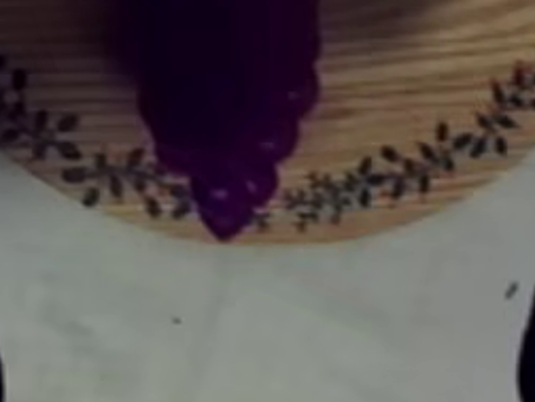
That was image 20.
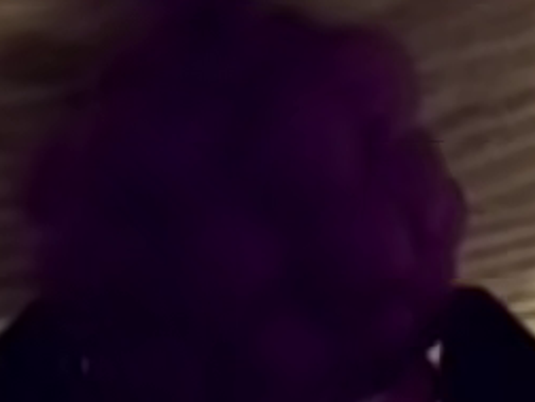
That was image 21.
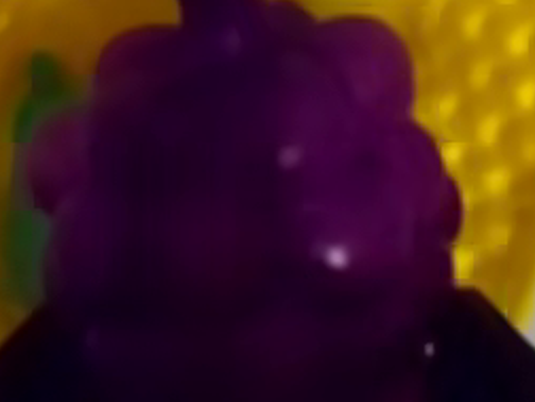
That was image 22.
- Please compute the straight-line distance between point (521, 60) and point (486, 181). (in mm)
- ~38 mm
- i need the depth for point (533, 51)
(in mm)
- The depth is 234 mm.
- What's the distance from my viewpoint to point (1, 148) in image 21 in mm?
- It's 133 mm away.
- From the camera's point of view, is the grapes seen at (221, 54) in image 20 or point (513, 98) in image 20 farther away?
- The more distant is point (513, 98) in image 20.
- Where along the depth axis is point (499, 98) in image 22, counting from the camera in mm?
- 245 mm, roughly.
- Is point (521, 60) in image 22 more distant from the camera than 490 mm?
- No.
